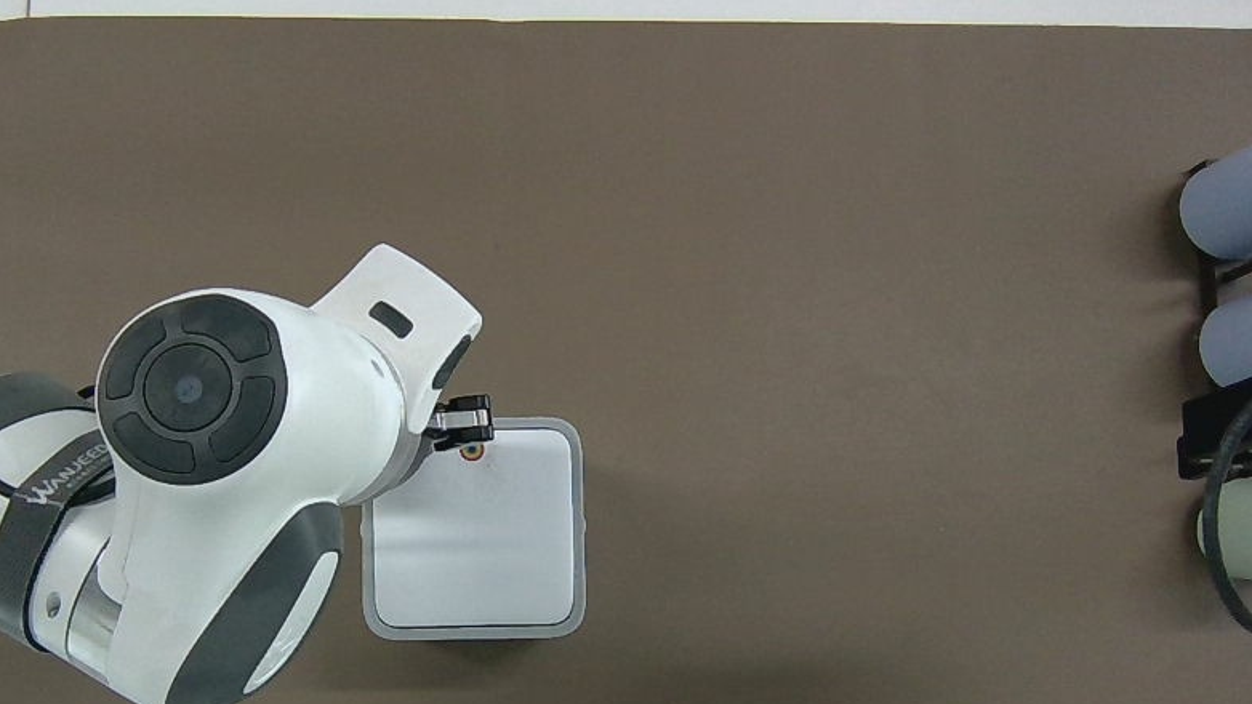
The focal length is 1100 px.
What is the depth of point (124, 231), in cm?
88.3
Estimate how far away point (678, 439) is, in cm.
85.8
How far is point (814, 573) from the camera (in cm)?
84.9
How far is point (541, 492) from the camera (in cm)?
73.3
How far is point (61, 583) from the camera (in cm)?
42.4
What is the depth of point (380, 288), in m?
0.524
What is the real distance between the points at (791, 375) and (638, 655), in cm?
25.4
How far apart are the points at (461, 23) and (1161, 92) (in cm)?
57.2
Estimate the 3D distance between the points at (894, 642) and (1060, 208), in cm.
37.6
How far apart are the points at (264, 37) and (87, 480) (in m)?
0.587
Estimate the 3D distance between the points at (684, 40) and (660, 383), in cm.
28.3
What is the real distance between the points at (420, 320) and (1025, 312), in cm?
58.5
